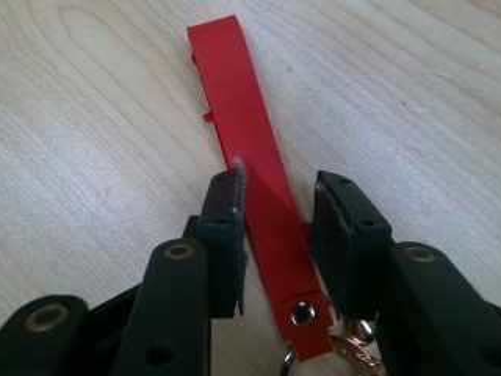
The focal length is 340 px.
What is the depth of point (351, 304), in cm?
7.6
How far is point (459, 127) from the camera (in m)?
0.113
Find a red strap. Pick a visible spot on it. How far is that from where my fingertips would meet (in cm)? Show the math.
Where the fingertips would meet: at (278, 207), depth ≈ 11.2 cm
Red strap: at (221, 57), depth ≈ 9.1 cm
Forward = object depth − fingertip depth = 9.1 − 11.2 = -2.1 cm
Right of the fingertips ≈ -1.7 cm
Down from the fingertips ≈ -4.2 cm
Distance = √(forward² + right² + down²) = √((-2.1)² + (-1.7)² + (-4.2)²) = 5.0 cm
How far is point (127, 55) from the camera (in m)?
0.115
